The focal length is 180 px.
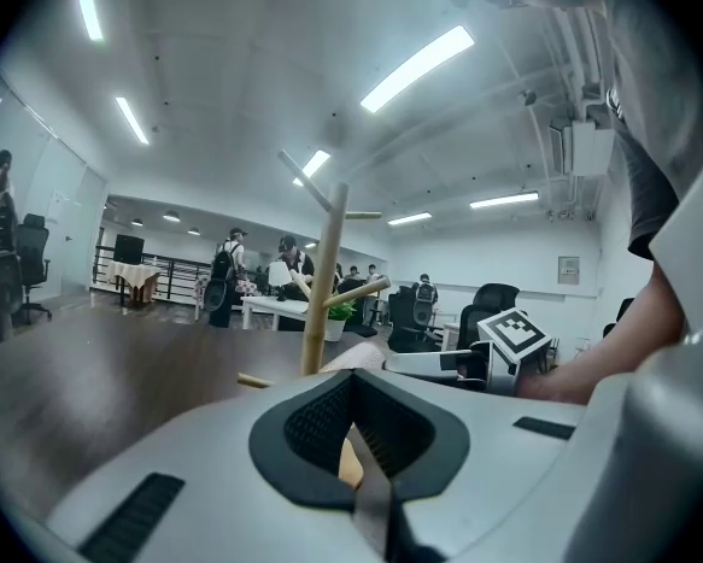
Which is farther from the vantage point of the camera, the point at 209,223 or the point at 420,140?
the point at 209,223

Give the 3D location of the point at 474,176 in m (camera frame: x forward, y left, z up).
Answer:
(2.921, -2.426, 2.065)

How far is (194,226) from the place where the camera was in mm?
3955

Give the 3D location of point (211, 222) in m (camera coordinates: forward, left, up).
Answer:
(4.082, 3.782, 1.618)

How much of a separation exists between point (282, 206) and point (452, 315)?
4.866 meters

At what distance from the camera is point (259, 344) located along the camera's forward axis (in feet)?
1.839

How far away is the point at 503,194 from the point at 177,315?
670.8 cm

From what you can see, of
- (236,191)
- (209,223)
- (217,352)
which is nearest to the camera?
(217,352)

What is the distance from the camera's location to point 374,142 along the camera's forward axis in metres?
2.832

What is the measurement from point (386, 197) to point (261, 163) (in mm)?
3194

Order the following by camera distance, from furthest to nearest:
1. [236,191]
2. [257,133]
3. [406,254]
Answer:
[406,254] > [236,191] > [257,133]

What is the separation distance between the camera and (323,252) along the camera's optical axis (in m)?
0.176

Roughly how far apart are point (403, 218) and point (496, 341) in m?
4.515

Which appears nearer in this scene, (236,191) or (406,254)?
(236,191)

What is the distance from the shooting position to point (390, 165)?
327.4 centimetres

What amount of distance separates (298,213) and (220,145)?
2.459m

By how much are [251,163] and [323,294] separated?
4.903 m

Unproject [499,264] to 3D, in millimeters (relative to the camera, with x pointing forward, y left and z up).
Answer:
(3562, -3432, 395)

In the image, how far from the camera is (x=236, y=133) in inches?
102.53

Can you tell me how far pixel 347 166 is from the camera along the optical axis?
3624 millimetres

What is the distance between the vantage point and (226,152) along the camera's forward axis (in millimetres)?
3093

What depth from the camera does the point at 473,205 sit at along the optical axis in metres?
2.917

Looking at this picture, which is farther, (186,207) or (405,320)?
(186,207)
